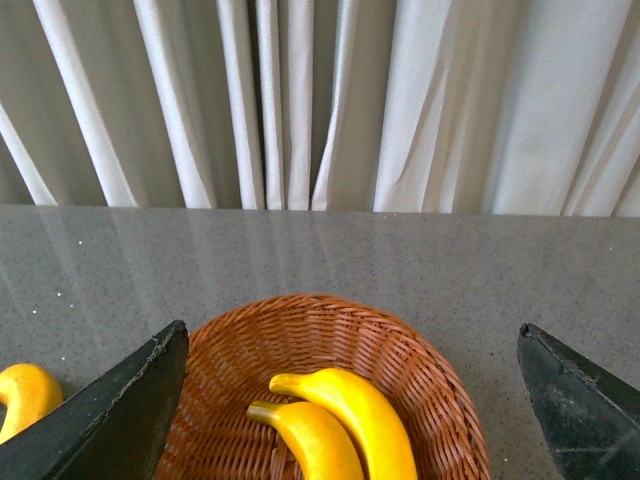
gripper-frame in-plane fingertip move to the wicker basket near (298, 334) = Left: 0.028 m, down: 0.185 m.
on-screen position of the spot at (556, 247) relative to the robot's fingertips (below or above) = Above.
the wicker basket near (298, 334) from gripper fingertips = 0.273 m.
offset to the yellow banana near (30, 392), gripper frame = Left: 0.242 m, down: 0.192 m, forward: 0.138 m.
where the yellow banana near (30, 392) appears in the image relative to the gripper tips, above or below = Below.
